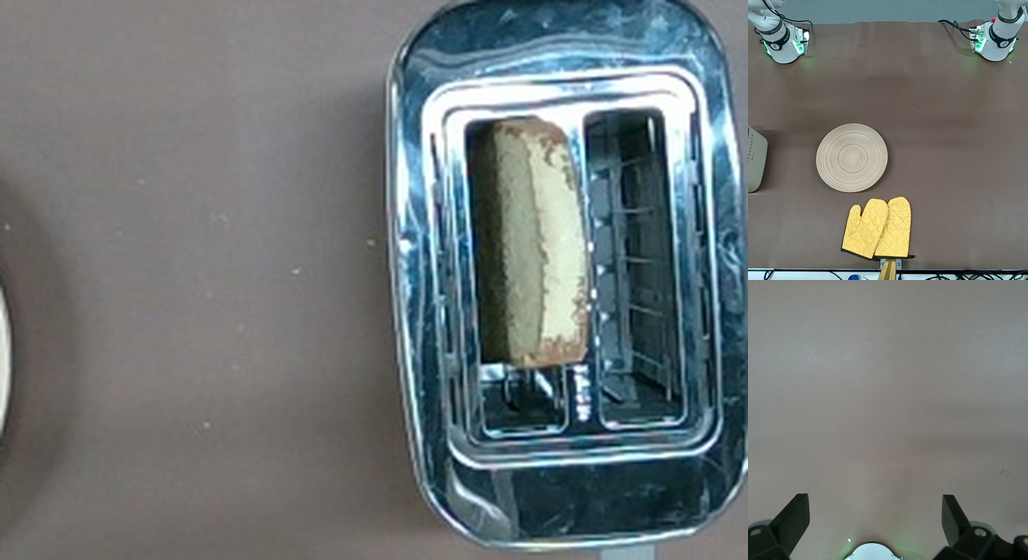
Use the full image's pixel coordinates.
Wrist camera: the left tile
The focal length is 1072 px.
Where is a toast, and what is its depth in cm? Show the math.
Location: (533, 236)
Edge pixels: (520, 121), (538, 368)
Size in pixels = √((538 − 520)² + (368 − 121)²) = 248 px
Real size ≈ 10.3 cm
Depth = focal length × real size / size in pixels = 1072 × 10.3 / 248 = 44.5 cm
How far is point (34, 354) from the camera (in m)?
0.666
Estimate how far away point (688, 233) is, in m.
0.470
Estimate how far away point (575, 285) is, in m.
0.429
